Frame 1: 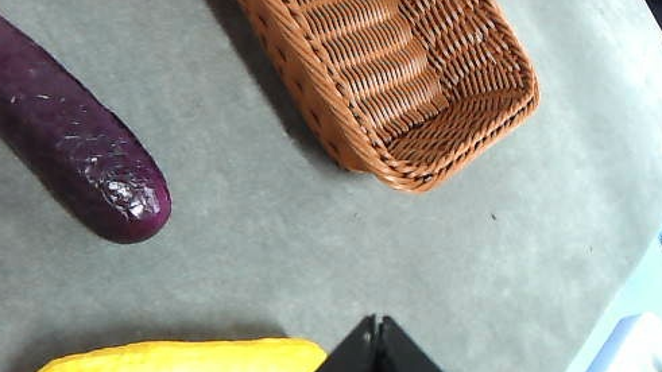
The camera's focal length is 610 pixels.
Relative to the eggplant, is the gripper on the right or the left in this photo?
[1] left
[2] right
2
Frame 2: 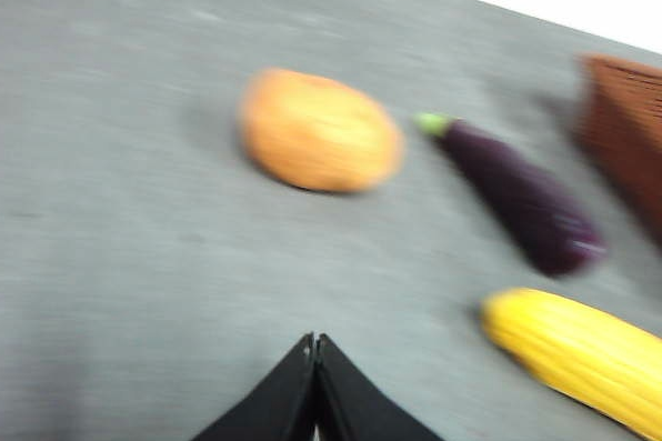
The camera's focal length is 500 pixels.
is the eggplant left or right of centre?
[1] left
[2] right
2
